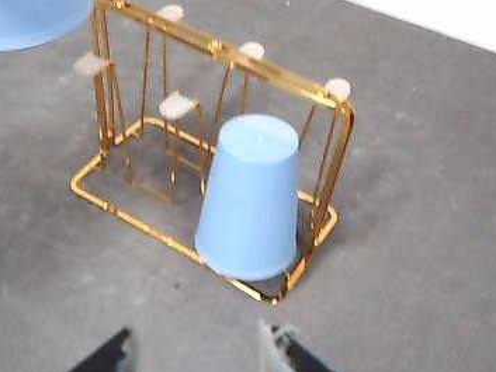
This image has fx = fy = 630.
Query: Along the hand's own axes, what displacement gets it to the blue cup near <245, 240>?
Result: right by 1.0 inches, down by 4.3 inches and forward by 12.3 inches
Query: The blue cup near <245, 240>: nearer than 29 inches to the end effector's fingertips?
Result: yep
